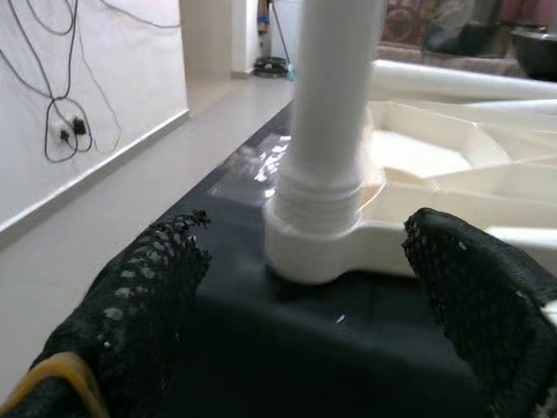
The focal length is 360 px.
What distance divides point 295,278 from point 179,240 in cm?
11.6

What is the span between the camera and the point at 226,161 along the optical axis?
322mm

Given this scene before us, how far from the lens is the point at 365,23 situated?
14.1 centimetres

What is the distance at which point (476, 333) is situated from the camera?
0.072 metres

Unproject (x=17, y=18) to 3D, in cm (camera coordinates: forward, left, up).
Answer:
(111.0, 81.4, 59.5)

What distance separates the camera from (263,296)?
18.4 cm

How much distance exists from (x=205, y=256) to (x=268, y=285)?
91mm

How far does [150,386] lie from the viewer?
6.8 centimetres

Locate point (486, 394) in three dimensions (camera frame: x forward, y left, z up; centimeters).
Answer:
(6.9, -4.1, -3.6)

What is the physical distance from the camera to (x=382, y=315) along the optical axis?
178 mm

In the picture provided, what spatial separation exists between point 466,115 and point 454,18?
2.693 ft

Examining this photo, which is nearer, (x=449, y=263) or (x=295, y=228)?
(x=449, y=263)

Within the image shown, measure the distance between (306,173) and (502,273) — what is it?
114 millimetres

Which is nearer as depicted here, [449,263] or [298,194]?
[449,263]

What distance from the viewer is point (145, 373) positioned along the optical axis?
65 mm

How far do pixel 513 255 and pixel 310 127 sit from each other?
0.359 ft

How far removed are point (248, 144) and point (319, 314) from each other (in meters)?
0.220

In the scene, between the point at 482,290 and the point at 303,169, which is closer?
the point at 482,290

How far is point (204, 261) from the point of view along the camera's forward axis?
103 mm

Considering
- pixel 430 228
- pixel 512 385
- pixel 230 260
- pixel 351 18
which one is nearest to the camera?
pixel 512 385

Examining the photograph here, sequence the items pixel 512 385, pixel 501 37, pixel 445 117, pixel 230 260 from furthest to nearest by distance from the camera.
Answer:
pixel 501 37, pixel 445 117, pixel 230 260, pixel 512 385

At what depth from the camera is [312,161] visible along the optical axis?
0.169 meters

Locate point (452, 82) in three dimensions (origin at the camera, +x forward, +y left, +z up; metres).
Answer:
(0.375, -0.185, 0.135)
